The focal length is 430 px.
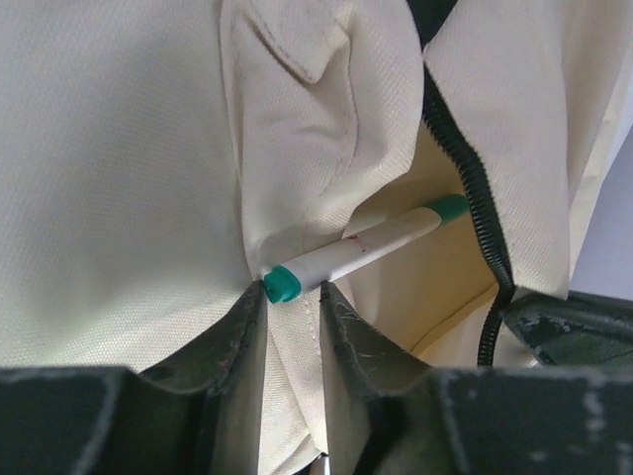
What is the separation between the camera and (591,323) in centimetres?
11.8

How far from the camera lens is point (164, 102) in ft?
0.347

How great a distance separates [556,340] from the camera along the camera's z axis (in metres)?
0.123

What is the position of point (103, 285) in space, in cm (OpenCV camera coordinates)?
(-5.9, 1.3, 11.4)

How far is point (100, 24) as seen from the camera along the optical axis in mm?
89

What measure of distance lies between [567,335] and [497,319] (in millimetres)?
21

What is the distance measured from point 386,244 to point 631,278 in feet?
2.052

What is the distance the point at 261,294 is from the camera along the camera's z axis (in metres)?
0.129

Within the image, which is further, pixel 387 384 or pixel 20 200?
pixel 20 200

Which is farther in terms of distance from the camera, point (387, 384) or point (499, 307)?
point (499, 307)

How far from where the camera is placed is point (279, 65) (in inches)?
4.31

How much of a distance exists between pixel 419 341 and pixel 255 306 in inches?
5.76

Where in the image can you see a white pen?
[371, 242]

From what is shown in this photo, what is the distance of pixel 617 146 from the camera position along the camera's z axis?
57.3 centimetres

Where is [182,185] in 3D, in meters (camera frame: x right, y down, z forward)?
(-0.038, -0.015, 0.119)

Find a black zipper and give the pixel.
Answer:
(473, 203)

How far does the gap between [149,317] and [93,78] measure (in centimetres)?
7.0

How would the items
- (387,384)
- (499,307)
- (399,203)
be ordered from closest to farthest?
(387,384), (499,307), (399,203)

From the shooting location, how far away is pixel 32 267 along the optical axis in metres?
0.100
